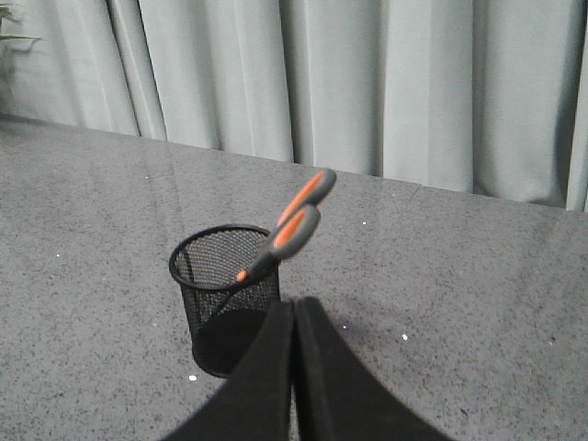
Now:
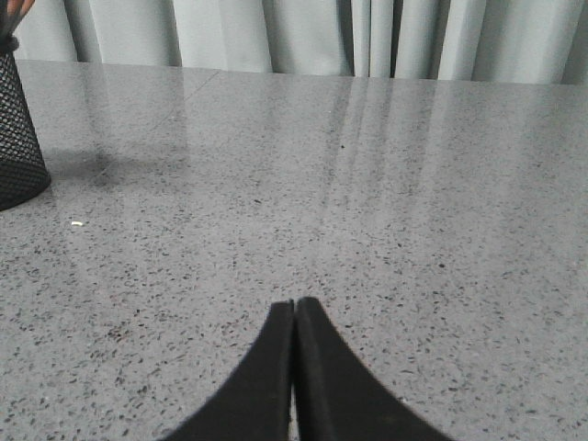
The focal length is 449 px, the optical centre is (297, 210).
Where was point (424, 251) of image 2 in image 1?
out of view
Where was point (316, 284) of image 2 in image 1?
out of view
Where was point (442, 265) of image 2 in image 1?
out of view
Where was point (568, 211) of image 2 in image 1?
out of view
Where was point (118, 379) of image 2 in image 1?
out of view
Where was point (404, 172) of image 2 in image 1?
out of view
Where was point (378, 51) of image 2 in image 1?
out of view
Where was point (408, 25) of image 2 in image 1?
out of view
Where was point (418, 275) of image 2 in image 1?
out of view
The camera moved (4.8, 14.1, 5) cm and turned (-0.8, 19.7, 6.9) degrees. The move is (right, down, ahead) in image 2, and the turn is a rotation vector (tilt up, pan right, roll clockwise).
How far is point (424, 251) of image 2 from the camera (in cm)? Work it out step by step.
In image 1: out of view, so can't triangulate
Estimated depth: about 26.2 cm
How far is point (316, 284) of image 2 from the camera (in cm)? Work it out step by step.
In image 1: out of view, so can't triangulate
Estimated depth: about 23.5 cm
